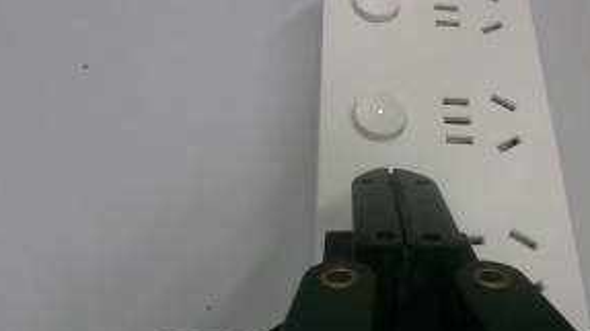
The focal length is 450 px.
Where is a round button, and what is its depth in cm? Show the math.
Pixel: (377, 116)
Opposite edges: (352, 117), (406, 117)
Apparent size = 406 − 352 = 54 px
Real size ≈ 1.5 cm
Depth = focal length × real size / apparent size = 450 × 1.5 / 54 = 12.5 cm
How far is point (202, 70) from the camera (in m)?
0.165
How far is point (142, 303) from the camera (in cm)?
13.3
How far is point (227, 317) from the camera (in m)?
0.133
